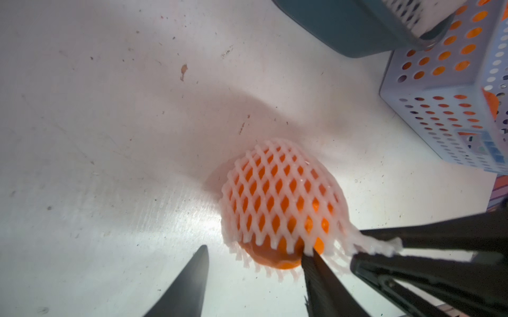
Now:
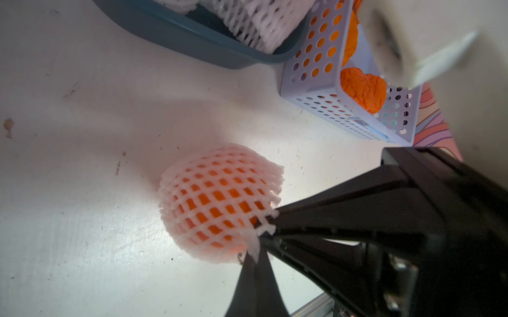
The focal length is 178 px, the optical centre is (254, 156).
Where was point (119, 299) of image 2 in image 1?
[215, 252]
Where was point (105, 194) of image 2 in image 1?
[228, 149]
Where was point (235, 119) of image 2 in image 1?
[336, 108]
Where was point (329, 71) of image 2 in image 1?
[463, 69]
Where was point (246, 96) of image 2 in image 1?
[350, 87]
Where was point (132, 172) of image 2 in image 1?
[250, 135]
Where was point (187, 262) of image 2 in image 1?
hidden
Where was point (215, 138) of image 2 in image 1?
[317, 122]
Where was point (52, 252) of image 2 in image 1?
[183, 188]
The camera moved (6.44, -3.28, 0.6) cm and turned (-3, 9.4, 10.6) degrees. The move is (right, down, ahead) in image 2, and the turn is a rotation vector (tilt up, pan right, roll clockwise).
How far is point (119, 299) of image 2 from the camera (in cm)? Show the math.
Same point in image 1: (215, 252)
Lens distortion: small, but non-square pixels can throw off triangulation
Estimated depth ≈ 14.2 cm
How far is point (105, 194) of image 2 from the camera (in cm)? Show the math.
Same point in image 1: (228, 149)
Lens distortion: small
With the camera's turn undone = (228, 149) rotated by (3, -9.4, -10.6) degrees = (195, 147)
Shift in x = 195 − 105 = 90 px
Pixels from centre = 195 − 254 = -59 px
Depth = (focal length × move right − pixels from centre × move ahead) / shift = (178 × 6.44 − (-59) × 0.6) / 90 = (1146.32 − (-35.4)) / 90 = 1181.72 / 90 = 13.1 cm
